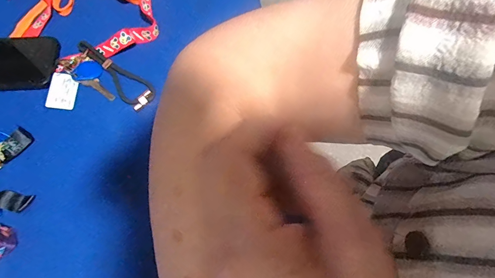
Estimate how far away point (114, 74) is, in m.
0.401
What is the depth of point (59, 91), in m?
0.395
